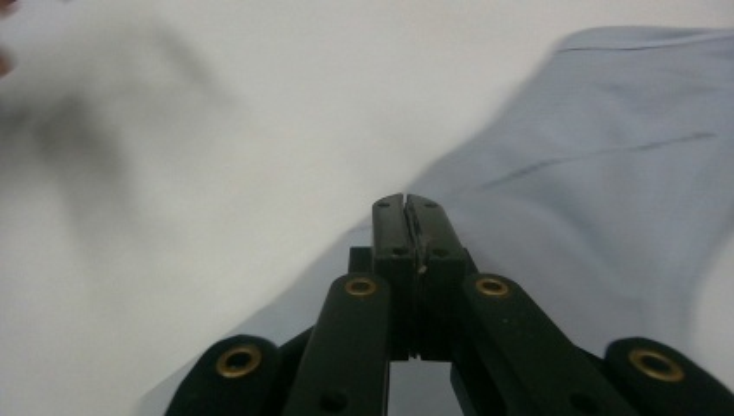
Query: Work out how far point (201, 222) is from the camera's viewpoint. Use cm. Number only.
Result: 22.0
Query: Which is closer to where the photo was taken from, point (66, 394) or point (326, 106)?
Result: point (66, 394)
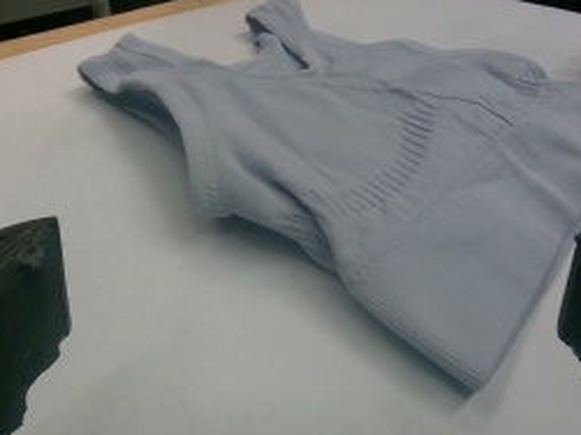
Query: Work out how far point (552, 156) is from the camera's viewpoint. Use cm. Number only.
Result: 27.5
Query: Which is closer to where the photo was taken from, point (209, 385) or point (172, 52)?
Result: point (209, 385)
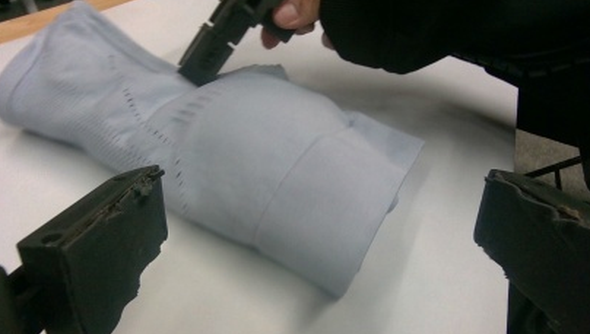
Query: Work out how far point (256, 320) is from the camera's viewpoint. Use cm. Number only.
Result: 16.9
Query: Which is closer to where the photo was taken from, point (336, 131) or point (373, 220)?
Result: point (373, 220)
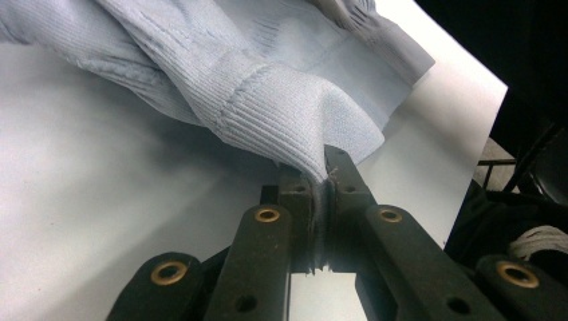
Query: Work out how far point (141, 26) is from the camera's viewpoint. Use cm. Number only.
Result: 10.2
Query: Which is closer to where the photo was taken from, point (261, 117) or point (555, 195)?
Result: point (261, 117)
